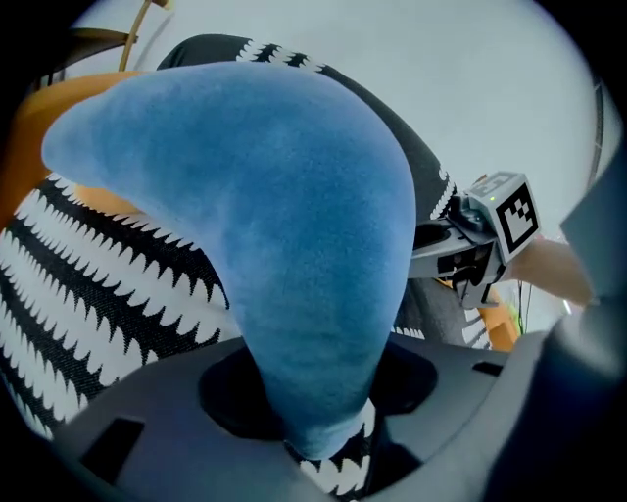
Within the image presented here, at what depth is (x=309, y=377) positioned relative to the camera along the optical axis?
0.054m

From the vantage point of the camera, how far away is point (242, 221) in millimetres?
50

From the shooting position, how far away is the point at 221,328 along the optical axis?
8.5 centimetres

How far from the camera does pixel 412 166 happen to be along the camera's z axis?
1.062 ft

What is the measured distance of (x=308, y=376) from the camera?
2.11 inches

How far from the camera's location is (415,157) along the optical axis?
1.028ft
